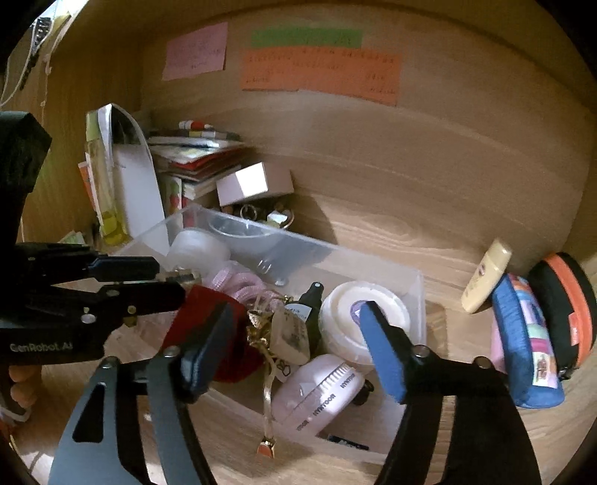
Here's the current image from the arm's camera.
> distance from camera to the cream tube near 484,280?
About 20.7 centimetres from the camera.
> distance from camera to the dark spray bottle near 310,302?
About 20.1 centimetres from the camera.
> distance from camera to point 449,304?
About 25.0 centimetres from the camera.
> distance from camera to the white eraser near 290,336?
About 13.6 centimetres from the camera.
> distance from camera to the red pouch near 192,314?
About 12.9 centimetres from the camera.
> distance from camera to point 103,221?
About 26.5 centimetres from the camera.
